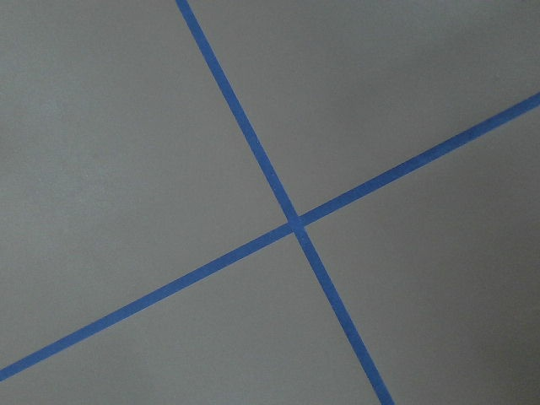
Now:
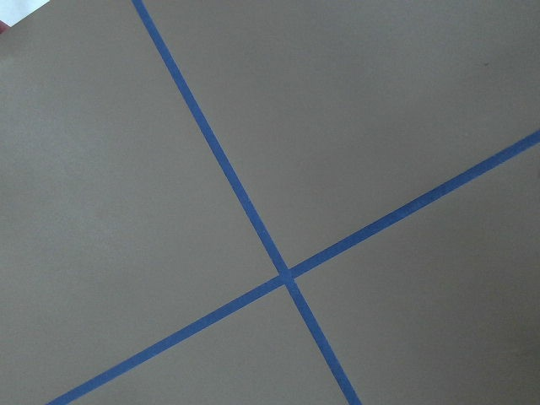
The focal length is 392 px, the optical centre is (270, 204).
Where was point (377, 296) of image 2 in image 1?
[393, 247]
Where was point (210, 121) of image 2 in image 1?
[218, 53]
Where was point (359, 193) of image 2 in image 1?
[378, 136]
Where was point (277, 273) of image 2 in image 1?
[286, 220]
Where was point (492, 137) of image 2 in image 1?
[526, 79]
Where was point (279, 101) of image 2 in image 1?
[295, 33]
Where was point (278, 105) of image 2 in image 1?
[294, 37]
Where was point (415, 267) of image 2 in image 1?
[436, 217]
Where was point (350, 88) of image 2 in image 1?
[374, 20]
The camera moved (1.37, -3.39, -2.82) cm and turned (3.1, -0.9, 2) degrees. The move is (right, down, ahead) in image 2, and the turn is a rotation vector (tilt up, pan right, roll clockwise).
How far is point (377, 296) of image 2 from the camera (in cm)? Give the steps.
Match in image 1: (393, 247)
Lens distortion: small
With the camera's turn undone = (393, 247) rotated by (-3.1, 0.9, -2) degrees = (403, 264)
Parallax in y = 264 - 296 = -32 px
Pixels from centre = 264 - 204 = 60 px
Depth = (focal length * move down - pixels from centre * move ahead) / parallax = (392 * (-3.39) - 60 * (-2.82)) / (-32) = (-1328.88 - (-169.2)) / (-32) = -1159.68 / (-32) = 36.2 cm
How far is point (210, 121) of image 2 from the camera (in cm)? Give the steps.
Match in image 1: (218, 53)
Lens distortion: small
With the camera's turn undone = (218, 53) rotated by (-3.1, 0.9, -2) degrees = (220, 79)
Parallax in y = 79 - 121 = -42 px
Pixels from centre = 79 - 204 = -125 px
Depth = (focal length * move down - pixels from centre * move ahead) / parallax = (392 * (-3.39) - (-125) * (-2.82)) / (-42) = (-1328.88 - 352.5) / (-42) = -1681.38 / (-42) = 40.0 cm
